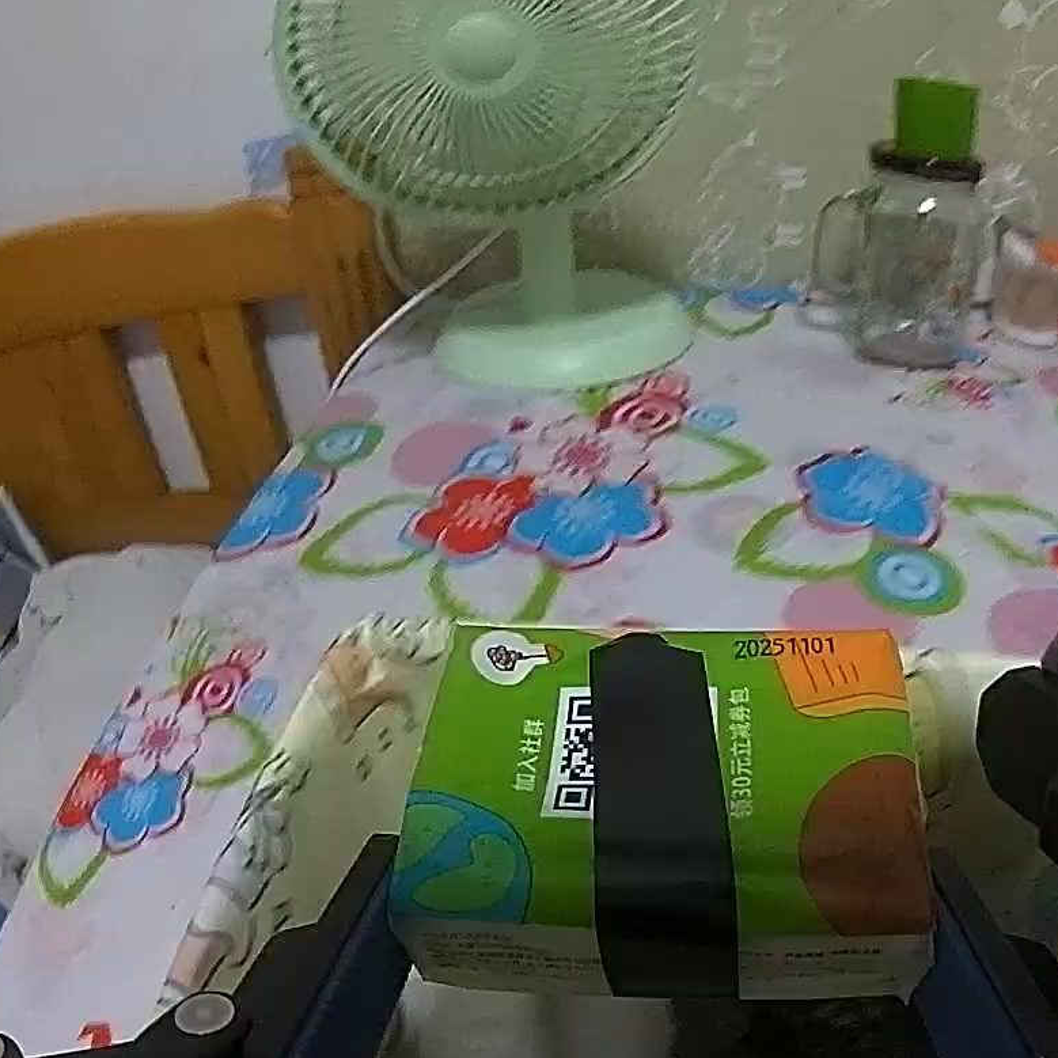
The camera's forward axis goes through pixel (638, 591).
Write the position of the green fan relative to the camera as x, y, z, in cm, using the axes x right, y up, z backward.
(-7.2, 25.6, -31.9)
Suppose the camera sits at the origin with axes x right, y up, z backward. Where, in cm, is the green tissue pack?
(0.2, -2.4, -10.9)
